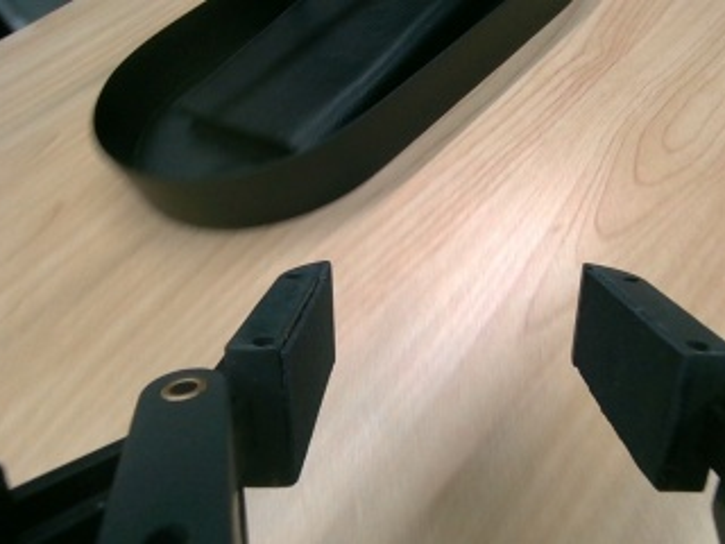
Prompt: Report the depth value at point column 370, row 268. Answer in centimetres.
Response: roughly 18.6 cm

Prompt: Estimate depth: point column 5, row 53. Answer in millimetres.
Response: roughly 384 mm

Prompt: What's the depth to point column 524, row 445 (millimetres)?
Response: roughly 135 mm

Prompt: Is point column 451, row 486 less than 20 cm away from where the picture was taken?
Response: yes

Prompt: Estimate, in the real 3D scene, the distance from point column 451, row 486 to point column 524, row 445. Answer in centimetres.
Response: roughly 2.3 cm

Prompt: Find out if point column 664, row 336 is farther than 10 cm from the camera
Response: no

